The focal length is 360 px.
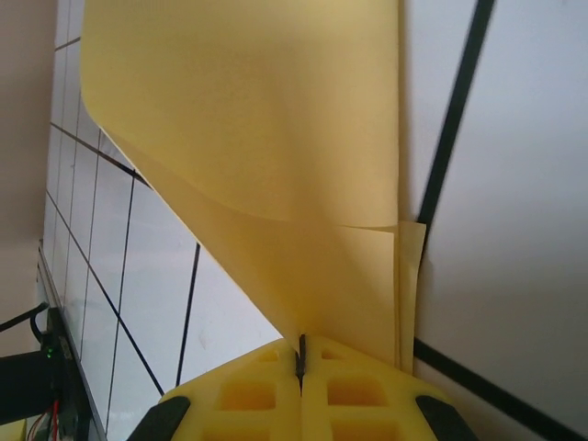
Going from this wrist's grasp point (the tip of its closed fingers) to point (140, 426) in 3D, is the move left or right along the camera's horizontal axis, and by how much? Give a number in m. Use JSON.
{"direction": "left", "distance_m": 0.026}

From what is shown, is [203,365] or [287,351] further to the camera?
[203,365]

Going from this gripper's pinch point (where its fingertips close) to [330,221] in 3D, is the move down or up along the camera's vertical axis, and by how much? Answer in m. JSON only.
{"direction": "up", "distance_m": 0.035}

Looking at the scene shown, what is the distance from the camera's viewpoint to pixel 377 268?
0.082m

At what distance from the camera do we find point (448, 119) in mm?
74

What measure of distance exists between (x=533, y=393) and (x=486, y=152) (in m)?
0.044

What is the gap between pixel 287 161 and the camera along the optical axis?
9.5 cm

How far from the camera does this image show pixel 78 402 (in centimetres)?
31.1

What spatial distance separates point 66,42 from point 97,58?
17.17 inches

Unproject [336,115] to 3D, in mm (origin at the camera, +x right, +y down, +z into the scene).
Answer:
(10, -27, 88)

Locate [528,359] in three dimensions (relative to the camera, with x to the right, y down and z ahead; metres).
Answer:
(0.041, 0.024, 0.063)

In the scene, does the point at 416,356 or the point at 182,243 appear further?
the point at 182,243

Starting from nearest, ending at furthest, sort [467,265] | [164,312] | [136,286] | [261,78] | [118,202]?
1. [467,265]
2. [261,78]
3. [164,312]
4. [136,286]
5. [118,202]

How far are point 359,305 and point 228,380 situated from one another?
0.111 feet

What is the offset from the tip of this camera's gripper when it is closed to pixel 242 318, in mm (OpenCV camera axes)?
(-21, 0, 39)

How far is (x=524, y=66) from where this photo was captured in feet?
0.210

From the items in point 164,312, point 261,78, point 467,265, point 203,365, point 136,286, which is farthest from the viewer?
point 136,286

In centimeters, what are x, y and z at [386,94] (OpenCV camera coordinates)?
(2.1, -3.0, 8.2)

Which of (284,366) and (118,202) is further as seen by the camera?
(118,202)

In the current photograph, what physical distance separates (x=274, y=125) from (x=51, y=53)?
23.18 inches

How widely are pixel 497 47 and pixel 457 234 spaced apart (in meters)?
0.036

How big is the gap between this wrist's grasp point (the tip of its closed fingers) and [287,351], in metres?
0.014

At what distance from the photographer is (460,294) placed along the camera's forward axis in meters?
0.072

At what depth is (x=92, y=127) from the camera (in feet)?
1.050

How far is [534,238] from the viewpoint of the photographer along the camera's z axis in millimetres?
63

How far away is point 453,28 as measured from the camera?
0.242ft

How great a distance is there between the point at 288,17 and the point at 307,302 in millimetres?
73
